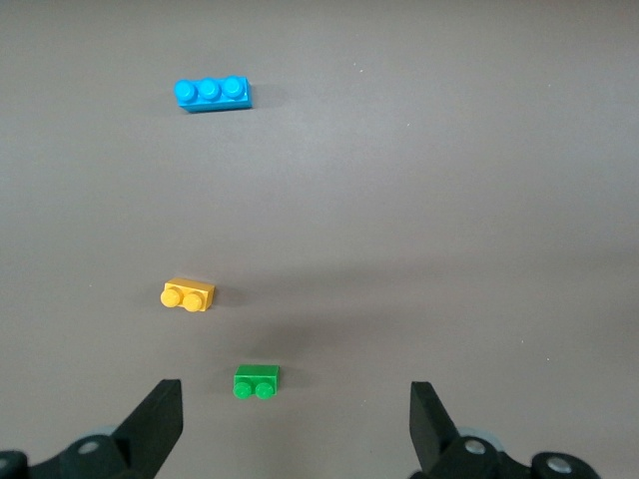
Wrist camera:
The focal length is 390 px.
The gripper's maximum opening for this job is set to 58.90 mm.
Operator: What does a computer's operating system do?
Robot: It manages the computer's hardware and lets other programs run.
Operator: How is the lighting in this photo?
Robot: Soft and fairly dim, with faint shadows
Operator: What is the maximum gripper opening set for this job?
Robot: 58.90 mm
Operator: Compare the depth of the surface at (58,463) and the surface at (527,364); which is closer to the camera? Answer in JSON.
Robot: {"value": "surface at (58,463)"}
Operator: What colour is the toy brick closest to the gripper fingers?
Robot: The brick closest to the gripper fingers is green.
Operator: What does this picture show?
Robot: Three small toy building bricks lie on a plain grey surface, with two black gripper fingers at the bottom edge.
